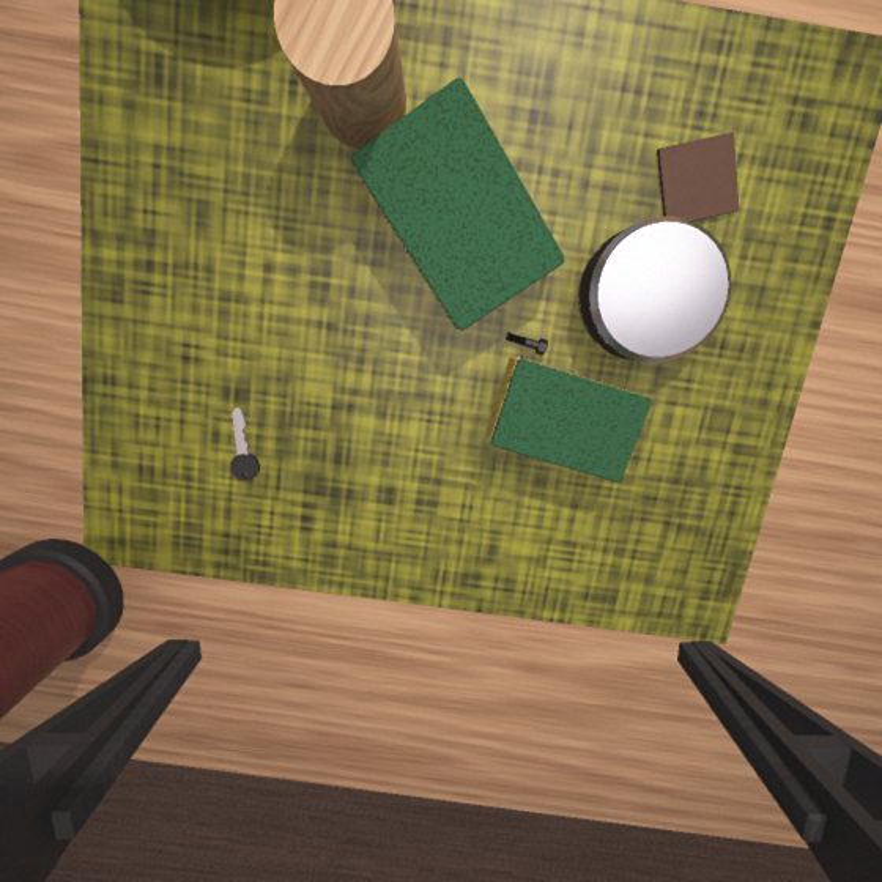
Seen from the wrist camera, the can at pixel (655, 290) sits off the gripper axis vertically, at 0.082 m up.
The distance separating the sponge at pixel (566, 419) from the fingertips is 0.234 m.
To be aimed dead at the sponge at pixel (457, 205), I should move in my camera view up.
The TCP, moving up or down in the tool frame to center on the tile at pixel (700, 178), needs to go 0.151 m up.
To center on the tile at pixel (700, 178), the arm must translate right.
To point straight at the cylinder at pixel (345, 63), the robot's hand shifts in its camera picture up.
